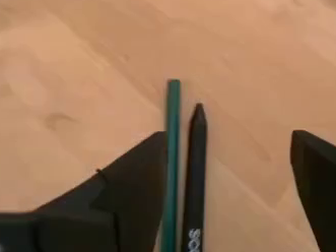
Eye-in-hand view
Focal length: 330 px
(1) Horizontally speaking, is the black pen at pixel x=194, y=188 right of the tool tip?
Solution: no
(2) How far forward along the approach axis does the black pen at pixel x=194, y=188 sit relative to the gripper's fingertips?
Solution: 0.034 meters
